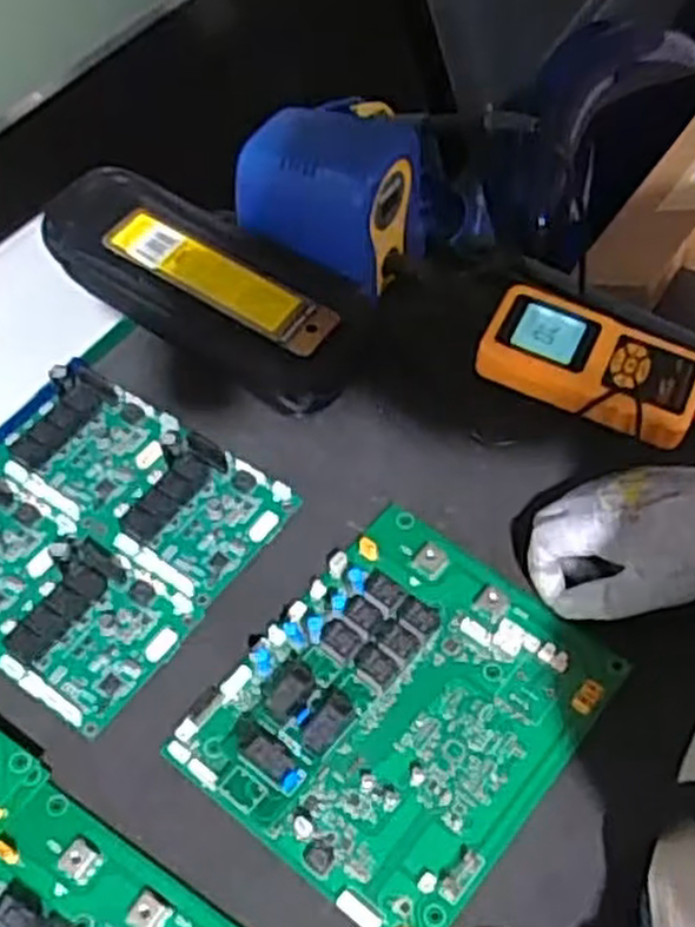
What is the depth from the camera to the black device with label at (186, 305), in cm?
62.0
